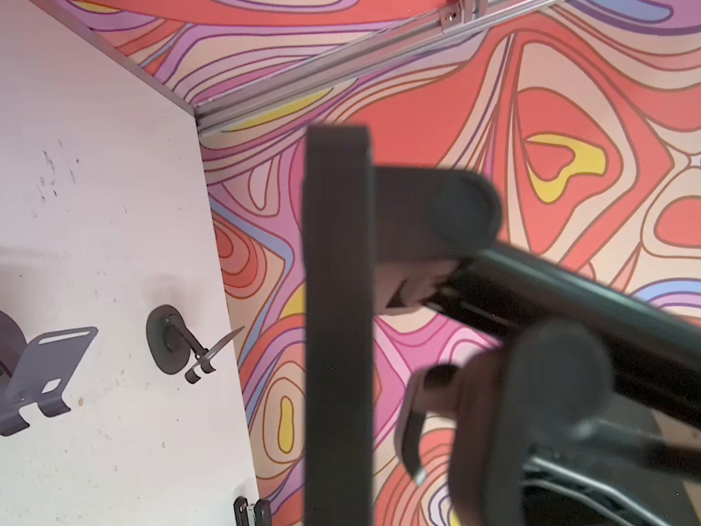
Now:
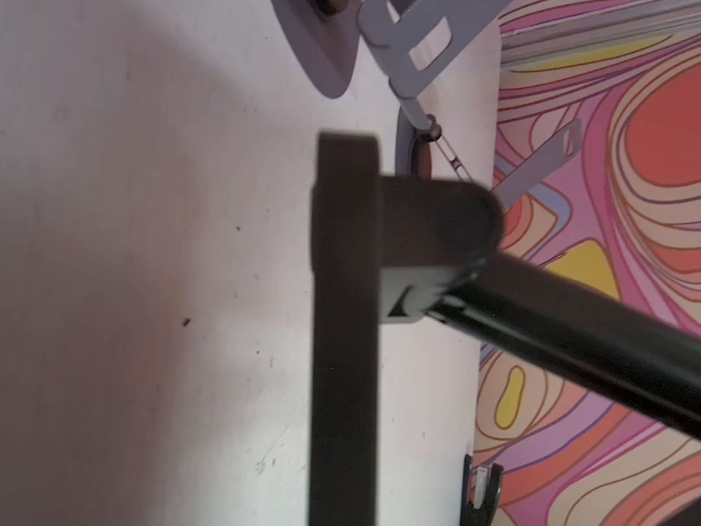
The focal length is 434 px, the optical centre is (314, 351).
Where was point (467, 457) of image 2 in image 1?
[239, 500]
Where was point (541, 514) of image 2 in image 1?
hidden
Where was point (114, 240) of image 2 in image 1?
out of view
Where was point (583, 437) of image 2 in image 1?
hidden
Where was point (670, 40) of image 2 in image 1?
[332, 92]
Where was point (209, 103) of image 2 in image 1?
out of view
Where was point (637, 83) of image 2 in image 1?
hidden
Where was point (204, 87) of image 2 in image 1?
out of view
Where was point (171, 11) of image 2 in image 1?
out of view
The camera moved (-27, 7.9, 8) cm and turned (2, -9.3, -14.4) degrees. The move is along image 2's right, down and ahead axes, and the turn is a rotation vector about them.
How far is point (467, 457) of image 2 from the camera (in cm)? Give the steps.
Same point in image 1: (239, 500)
Lens distortion: small, but non-square pixels can throw off triangulation
Depth ≈ 58.8 cm
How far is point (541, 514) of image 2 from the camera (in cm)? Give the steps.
Same point in image 1: hidden, so can't triangulate
Depth ≈ 65.6 cm
